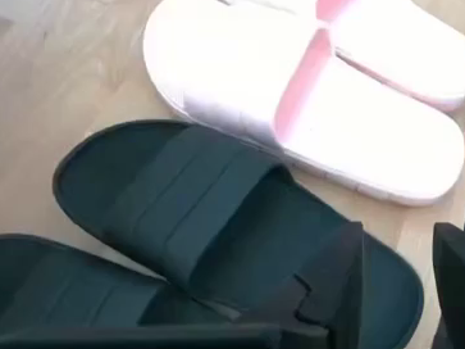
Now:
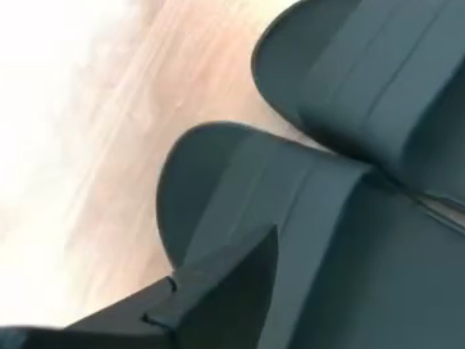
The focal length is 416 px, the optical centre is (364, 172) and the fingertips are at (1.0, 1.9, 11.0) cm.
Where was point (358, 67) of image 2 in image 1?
[159, 202]
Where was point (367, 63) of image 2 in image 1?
[167, 200]
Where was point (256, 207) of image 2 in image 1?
[56, 321]
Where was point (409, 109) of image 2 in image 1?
[199, 241]
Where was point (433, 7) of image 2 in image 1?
[223, 161]
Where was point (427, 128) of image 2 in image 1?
[210, 253]
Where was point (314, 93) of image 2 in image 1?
[119, 219]
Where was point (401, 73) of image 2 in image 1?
[194, 212]
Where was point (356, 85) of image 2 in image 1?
[157, 217]
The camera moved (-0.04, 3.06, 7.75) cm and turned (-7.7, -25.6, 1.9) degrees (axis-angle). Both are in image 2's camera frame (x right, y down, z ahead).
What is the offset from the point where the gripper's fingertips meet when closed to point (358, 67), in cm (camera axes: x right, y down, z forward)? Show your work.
Same point in image 1: (159, 202)
Lens distortion: small
Corrected for the turn = (159, 202) rotated by (7.7, 25.6, -1.9) degrees = (360, 148)
Shift in y = 148 − 67 = 81 px
Pixels from centre = 148 − 172 = -24 px
Depth = (focal length × move down − pixels from centre × move ahead) / shift = (416 × 3.06 − (-24) × 7.75) / 81 = (1272.96 − (-186)) / 81 = 1458.96 / 81 = 18.0 cm
Right of the camera = (x − centre x) × depth / focal length = (358 − 364) × 18.0 / 416 = -0.3 cm
Down from the camera = (y − centre y) × depth / focal length = (67 − 172) × 18.0 / 416 = -4.5 cm
Offset = (right, down, depth) − fingertips = (-0.3, -4.5, 18.0) − (1.0, 1.9, 11.0) = (-1.3, -6.4, 7.0) cm
Between the fingers? no
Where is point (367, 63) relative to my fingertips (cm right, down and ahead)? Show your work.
Same point in image 1: (167, 200)
Lens distortion: small
Corrected for the turn = (167, 200) rotated by (7.7, 25.6, -1.9) degrees = (366, 146)
Shift in y = 146 − 63 = 83 px
Pixels from centre = 146 − 172 = -26 px
Depth = (focal length × move down − pixels from centre × move ahead) / shift = (416 × 3.06 − (-26) × 7.75) / 83 = (1272.96 − (-201.5)) / 83 = 1474.46 / 83 = 17.8 cm
Right of the camera = (x − centre x) × depth / focal length = (367 − 364) × 17.8 / 416 = 0.1 cm
Down from the camera = (y − centre y) × depth / focal length = (63 − 172) × 17.8 / 416 = -4.7 cm
Offset = (right, down, depth) − fingertips = (0.1, -4.7, 17.8) − (1.0, 1.9, 11.0) = (-0.9, -6.6, 6.8) cm
Between the fingers? no
